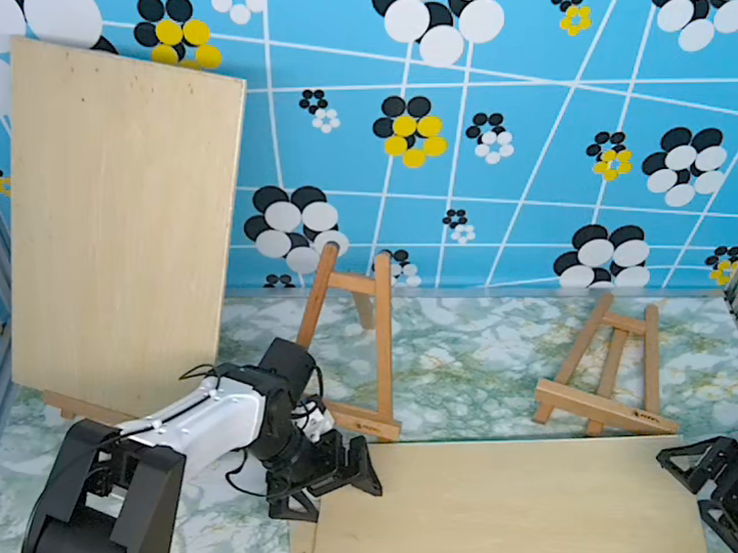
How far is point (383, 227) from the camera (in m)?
1.18
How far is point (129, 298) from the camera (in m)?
0.95
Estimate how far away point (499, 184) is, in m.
1.12
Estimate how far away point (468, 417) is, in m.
1.08
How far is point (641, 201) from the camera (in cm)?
113.5
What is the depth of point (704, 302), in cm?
121.9
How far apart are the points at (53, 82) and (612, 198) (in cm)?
79.1
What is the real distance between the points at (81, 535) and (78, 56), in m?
0.58
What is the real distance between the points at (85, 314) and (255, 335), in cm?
29.4
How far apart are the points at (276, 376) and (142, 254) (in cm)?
24.0
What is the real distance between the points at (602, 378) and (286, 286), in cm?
52.1
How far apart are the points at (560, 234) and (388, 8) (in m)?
0.45
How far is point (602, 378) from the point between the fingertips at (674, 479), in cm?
28.9
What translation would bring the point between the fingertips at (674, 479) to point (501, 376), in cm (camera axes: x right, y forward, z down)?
-13.7, 26.7, -11.2
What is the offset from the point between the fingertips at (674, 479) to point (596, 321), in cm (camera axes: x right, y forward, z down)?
1.9, 31.2, -19.6
